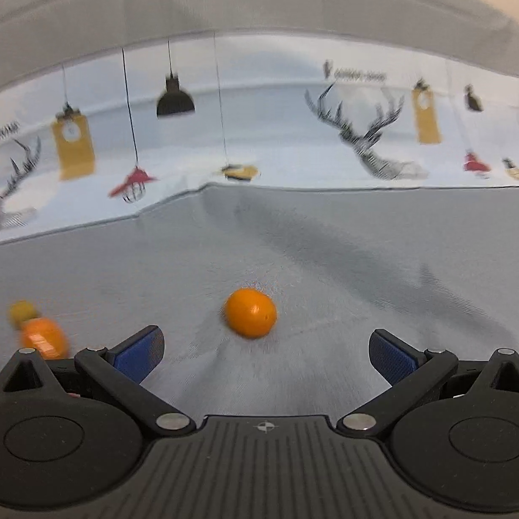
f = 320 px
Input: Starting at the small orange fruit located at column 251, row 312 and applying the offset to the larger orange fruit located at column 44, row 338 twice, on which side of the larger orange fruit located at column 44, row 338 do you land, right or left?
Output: left
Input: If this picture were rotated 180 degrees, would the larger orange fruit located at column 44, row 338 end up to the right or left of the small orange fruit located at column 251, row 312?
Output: right
